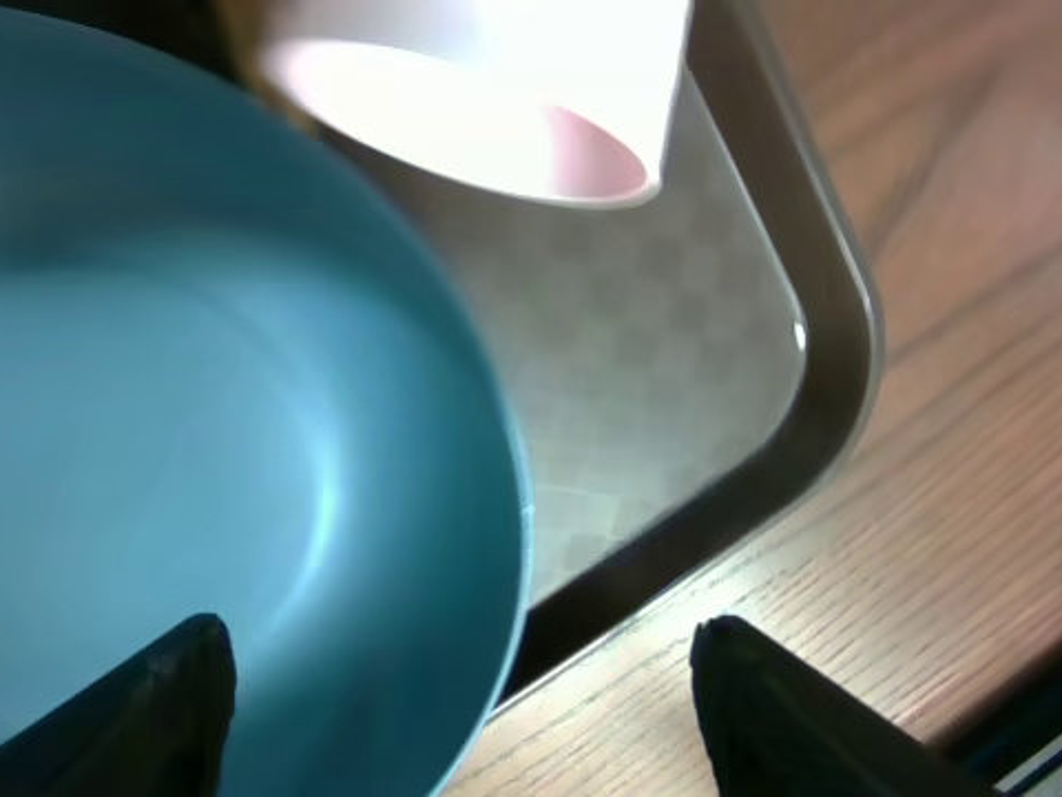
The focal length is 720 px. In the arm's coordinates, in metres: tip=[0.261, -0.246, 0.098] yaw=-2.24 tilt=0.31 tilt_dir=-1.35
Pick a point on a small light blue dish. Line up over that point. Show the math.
Small light blue dish: pixel (133, 417)
Going straight down, the gripper lands at: (396, 460)
Gap right in the image ~ -0.064 m
Gap up in the image ~ 0.010 m
Image right, in the arm's axes = (cos(yaw), sin(yaw)) = (cos(-2.24), sin(-2.24)) = (-0.620, -0.784)
Image up, in the arm's axes = (-sin(yaw), cos(yaw)) = (0.784, -0.620)
Move = gap right * image right + gap up * image up = -0.064 * (-0.620, -0.784) + 0.010 * (0.784, -0.620) = (0.048, 0.044) m
Target = tip + move = (0.261, -0.246) + (0.048, 0.044) = (0.309, -0.202) m
Distance to move = sqrt(0.048**2 + 0.044**2) = 0.065 m
Lined up to begin with (within 0.02 m)? 0.065 >= 0.02, so no
